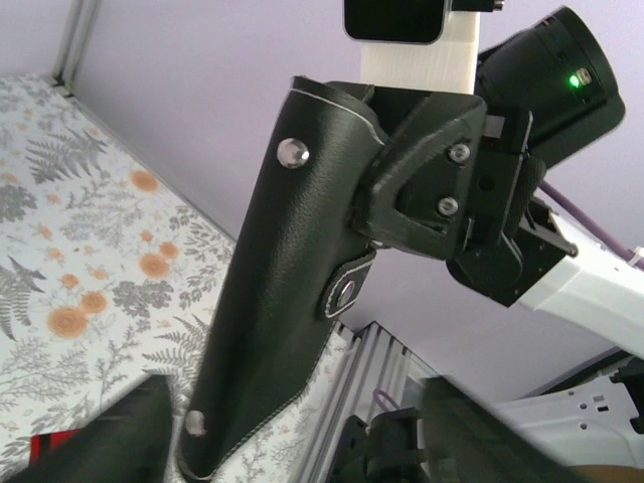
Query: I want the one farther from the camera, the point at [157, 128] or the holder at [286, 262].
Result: The point at [157, 128]
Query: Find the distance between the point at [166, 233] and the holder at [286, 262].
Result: About 578 mm
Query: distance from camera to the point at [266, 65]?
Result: About 653 mm
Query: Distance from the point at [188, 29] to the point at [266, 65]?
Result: About 139 mm
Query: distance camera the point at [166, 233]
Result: About 649 mm
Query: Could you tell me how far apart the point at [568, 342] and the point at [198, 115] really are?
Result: About 704 mm
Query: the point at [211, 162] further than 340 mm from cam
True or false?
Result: True
